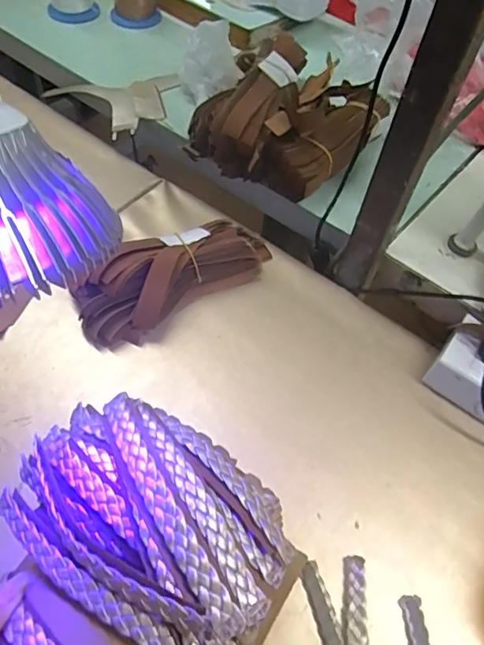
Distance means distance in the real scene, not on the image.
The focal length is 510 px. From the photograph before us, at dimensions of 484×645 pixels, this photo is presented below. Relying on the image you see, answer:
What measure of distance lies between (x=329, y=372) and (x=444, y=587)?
0.179 m

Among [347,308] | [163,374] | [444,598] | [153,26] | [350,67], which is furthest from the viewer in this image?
[153,26]

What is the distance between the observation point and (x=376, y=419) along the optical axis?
42.5cm

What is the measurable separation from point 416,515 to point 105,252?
0.327m

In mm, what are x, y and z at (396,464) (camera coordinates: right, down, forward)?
(122, 113, 403)

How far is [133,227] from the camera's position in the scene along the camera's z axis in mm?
533

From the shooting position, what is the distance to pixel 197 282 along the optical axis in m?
0.466

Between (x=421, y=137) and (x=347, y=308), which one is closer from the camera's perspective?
(x=421, y=137)

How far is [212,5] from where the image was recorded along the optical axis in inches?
27.52

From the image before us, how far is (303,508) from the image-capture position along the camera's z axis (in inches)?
14.96

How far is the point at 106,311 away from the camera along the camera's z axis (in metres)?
0.435

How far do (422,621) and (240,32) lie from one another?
2.196 ft

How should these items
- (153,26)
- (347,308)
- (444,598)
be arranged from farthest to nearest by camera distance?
(153,26) > (347,308) > (444,598)

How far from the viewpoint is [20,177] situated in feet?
0.477

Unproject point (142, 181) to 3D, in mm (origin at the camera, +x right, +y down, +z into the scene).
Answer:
(-110, -156, 562)

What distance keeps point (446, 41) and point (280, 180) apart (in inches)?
8.90

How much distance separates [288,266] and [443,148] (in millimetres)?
242

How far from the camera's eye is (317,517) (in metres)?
0.377

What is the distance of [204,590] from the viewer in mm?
221

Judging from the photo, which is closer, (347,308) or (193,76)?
(347,308)

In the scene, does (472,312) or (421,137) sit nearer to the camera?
(421,137)

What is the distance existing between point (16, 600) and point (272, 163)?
42.6 cm

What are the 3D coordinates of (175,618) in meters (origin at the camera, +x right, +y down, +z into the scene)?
(-0.028, 0.126, 0.216)
